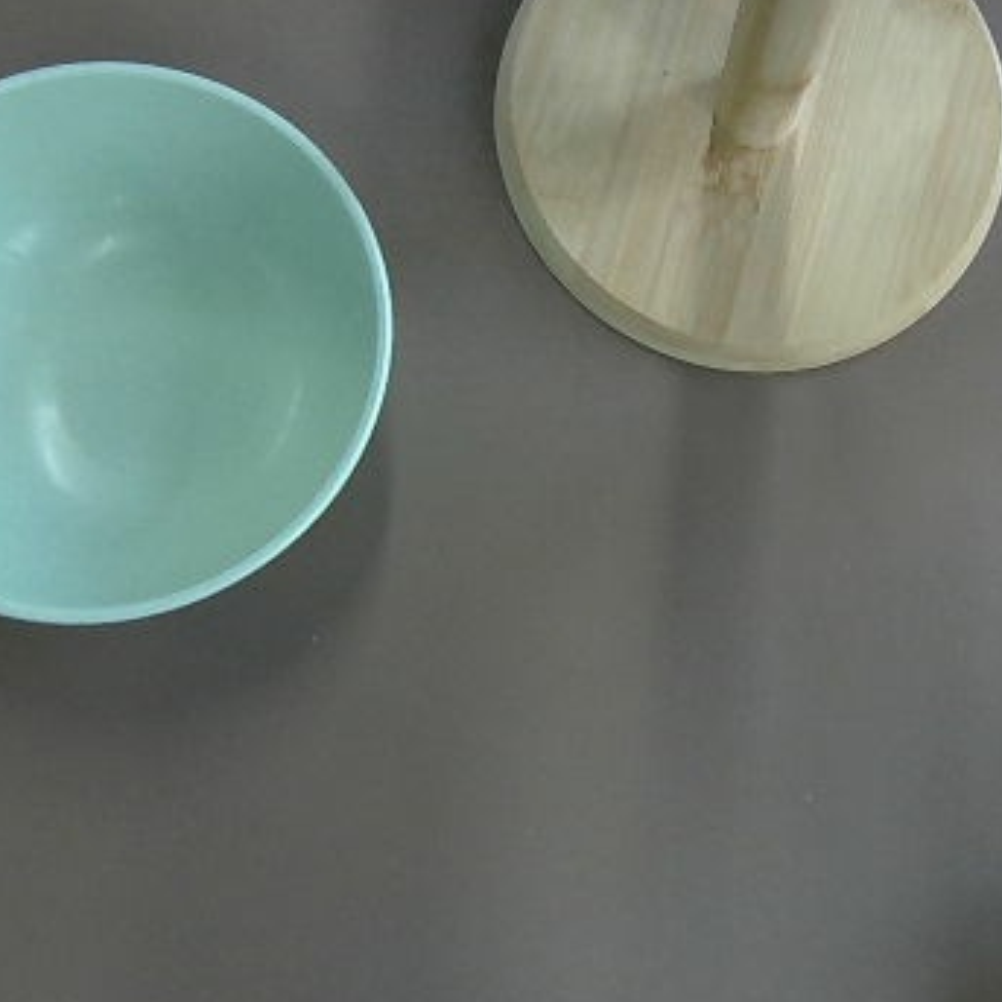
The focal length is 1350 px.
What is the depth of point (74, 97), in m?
0.327
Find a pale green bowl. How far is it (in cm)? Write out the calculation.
Position in the image: (97, 319)
Edge pixels: (93, 65), (93, 620)
Size in the image = 620 - 65 = 555 px
True size ≈ 13.3 cm
Depth = focal length · true size / size in the image = 1350 · 13.3 / 555 = 32.4 cm
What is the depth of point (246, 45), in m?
0.388
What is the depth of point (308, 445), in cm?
33.7
